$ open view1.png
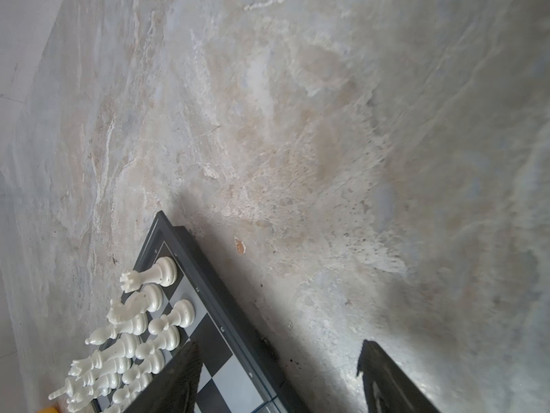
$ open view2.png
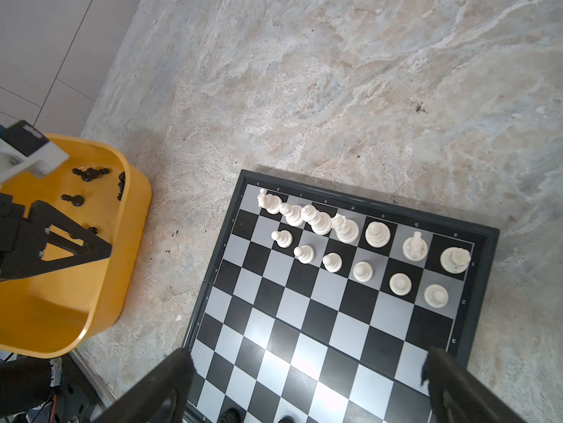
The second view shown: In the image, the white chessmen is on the right.
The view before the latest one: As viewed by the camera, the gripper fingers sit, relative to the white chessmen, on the right.
